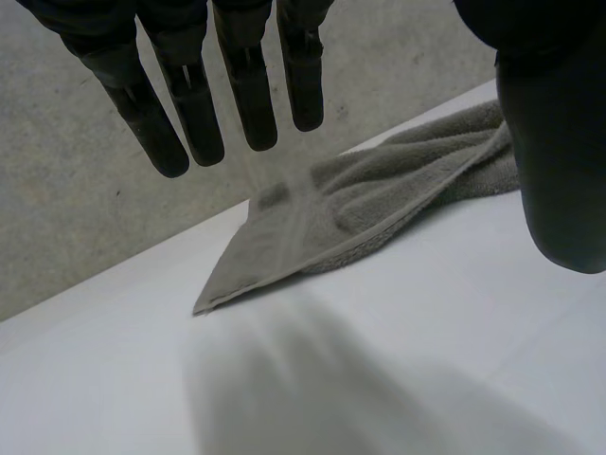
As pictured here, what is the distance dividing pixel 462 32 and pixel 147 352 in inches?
33.62

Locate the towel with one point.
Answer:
[276,250]

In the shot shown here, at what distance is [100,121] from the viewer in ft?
1.795

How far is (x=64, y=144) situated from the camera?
1.752 ft

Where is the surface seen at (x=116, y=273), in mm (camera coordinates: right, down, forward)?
(-278, 64, 550)

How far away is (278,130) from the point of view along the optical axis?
0.663 m

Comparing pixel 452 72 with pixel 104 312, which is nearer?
pixel 104 312

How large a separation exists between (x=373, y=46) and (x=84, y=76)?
50.1 cm

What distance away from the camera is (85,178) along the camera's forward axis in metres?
0.553

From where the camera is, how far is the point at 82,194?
55.5 cm

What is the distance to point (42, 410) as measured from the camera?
0.981ft

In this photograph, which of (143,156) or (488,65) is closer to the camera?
(143,156)

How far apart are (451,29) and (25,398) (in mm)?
915

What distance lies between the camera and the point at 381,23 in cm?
70.7

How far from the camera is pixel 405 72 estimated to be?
2.457ft

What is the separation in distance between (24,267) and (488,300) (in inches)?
24.02

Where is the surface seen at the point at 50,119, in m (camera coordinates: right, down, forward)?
(-0.359, -0.157, 0.522)

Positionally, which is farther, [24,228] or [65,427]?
[24,228]
